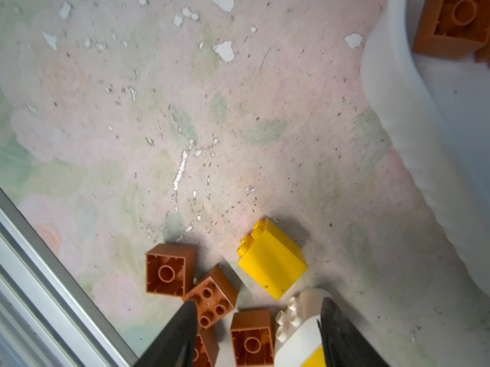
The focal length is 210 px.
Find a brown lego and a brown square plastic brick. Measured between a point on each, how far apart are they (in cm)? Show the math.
Brown lego: at (250, 329), depth ≈ 16.1 cm
Brown square plastic brick: at (169, 259), depth ≈ 16.8 cm
Offset in the image plane ≈ 8.2 cm
Depth offset = 16.8 - 16.1 = 0.7 cm
Distance = √(offset in the image plane² + depth offset²) = √(8.2² + 0.7²) = 8.2 cm
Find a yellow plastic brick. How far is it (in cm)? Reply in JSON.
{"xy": [273, 259], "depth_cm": 14.3}
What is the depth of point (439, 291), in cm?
16.9
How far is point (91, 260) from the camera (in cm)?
19.0
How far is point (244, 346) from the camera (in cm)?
16.6
